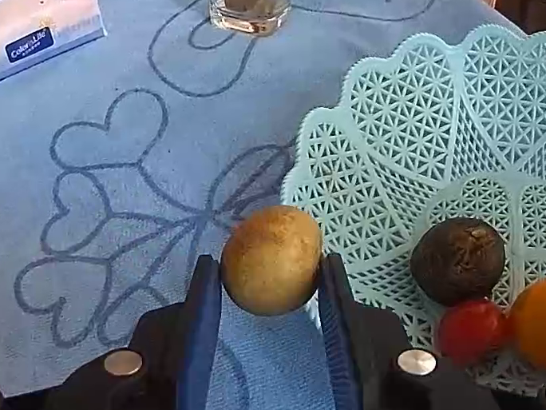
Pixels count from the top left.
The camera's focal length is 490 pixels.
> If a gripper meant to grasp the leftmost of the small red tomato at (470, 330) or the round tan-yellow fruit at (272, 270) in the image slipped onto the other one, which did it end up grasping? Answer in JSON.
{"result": "the small red tomato"}
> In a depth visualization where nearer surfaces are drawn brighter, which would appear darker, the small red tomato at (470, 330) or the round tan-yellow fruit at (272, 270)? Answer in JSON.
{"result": "the small red tomato"}
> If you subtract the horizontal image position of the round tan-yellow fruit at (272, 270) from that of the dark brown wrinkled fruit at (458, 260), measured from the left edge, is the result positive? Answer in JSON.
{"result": "yes"}
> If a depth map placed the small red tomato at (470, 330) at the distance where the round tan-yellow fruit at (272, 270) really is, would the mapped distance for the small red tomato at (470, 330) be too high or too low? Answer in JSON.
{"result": "too low"}
